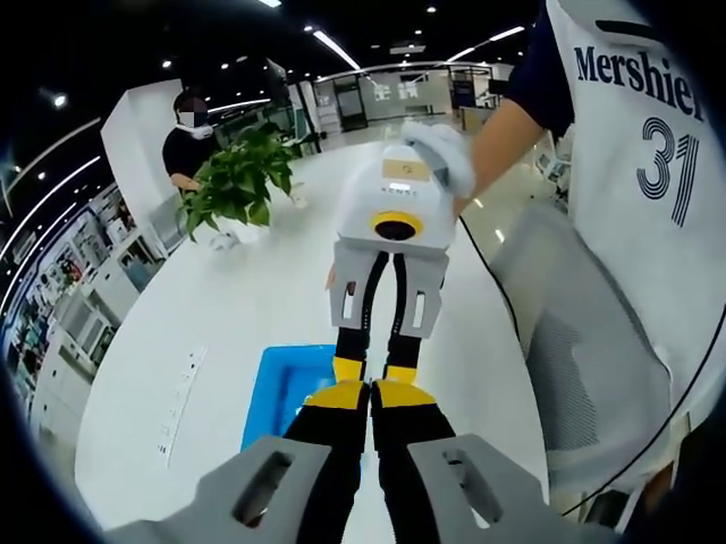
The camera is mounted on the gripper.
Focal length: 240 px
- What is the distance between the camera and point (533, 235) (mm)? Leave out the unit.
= 335
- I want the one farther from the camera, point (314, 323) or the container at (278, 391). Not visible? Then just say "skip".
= point (314, 323)
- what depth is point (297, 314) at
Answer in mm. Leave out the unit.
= 433
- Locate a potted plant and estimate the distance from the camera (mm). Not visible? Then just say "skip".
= (239, 183), 497 millimetres
